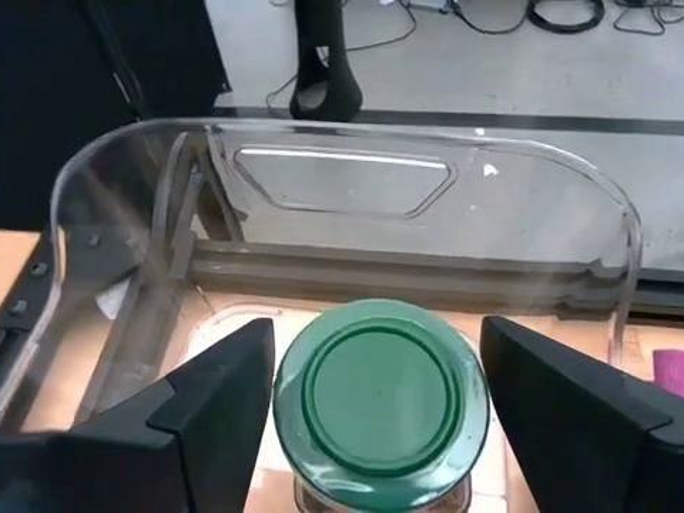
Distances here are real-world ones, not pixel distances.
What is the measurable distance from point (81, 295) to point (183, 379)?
0.575 ft

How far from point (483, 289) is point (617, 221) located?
88 millimetres

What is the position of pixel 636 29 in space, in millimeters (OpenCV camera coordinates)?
(1162, -899, 1851)

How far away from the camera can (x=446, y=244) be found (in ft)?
0.621

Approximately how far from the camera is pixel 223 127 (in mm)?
157

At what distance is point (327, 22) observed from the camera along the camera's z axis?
1.400 m

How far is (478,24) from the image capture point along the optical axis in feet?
6.327

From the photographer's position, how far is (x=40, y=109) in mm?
898

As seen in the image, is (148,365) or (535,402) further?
(148,365)

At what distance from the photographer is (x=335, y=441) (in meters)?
0.082

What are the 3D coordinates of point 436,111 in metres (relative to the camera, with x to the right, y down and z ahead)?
(0.332, -0.508, 1.637)

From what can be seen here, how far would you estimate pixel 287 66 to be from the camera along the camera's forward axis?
1.846 meters

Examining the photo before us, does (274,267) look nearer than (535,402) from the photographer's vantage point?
No

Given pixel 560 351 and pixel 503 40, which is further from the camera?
pixel 503 40

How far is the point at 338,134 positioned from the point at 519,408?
10.0 cm

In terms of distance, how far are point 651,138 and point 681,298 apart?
1579 millimetres

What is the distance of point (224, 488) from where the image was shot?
0.074 meters

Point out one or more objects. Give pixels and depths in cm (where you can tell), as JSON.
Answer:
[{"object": "green-lidded jar", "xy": [384, 399], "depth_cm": 8.4}, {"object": "clear container", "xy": [126, 214]}]
